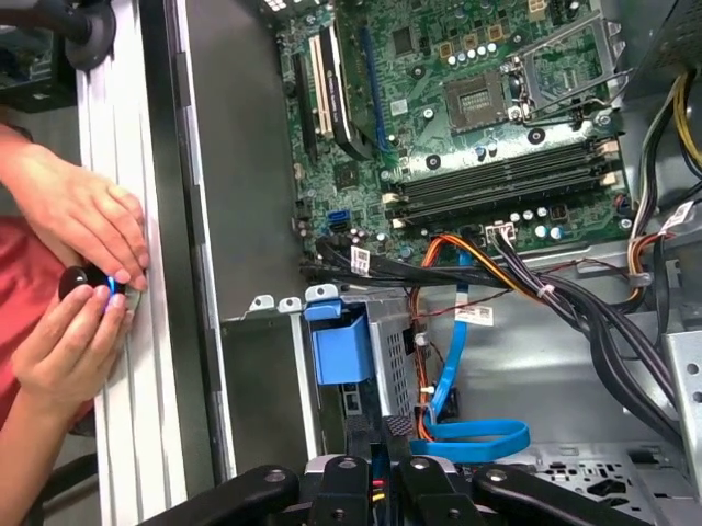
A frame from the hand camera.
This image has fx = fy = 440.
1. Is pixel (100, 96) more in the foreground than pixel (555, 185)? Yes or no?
No
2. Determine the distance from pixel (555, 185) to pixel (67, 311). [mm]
Around 441 millimeters
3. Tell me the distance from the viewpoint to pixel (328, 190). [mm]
Around 373 millimeters
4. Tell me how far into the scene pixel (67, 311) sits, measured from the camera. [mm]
Around 414 millimeters
